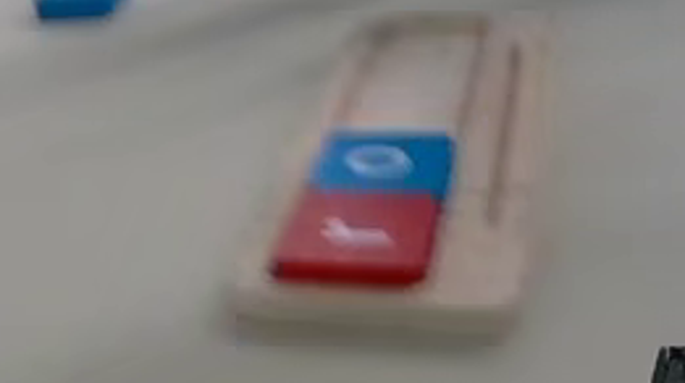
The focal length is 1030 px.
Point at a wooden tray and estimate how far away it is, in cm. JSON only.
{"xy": [460, 74], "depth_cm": 29.1}
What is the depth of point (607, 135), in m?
0.26
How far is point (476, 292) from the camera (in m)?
0.20
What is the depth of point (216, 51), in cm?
33.9
